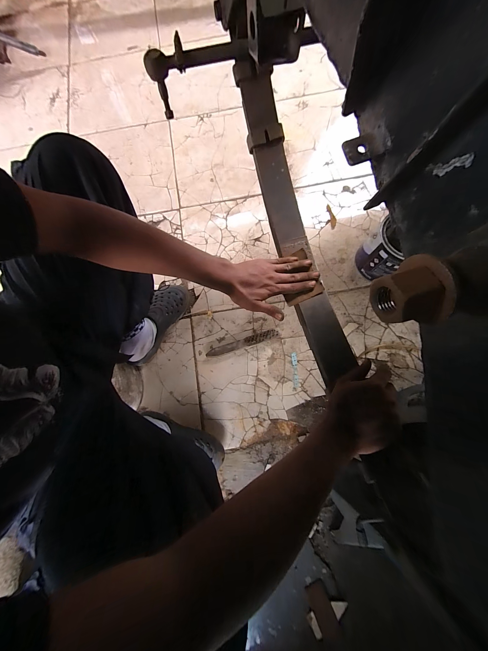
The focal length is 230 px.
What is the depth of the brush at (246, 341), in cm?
69.3
